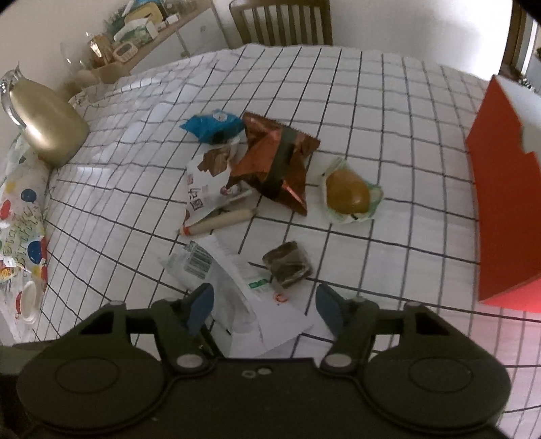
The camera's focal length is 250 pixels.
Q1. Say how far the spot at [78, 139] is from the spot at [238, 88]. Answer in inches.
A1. 15.4 inches

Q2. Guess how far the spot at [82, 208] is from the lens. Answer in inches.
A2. 13.2 inches

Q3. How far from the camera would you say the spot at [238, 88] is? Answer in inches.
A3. 14.2 inches

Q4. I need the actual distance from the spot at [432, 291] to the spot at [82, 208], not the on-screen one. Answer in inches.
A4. 19.0 inches

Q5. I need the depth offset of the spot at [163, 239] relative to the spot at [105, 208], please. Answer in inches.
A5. -2.0 inches

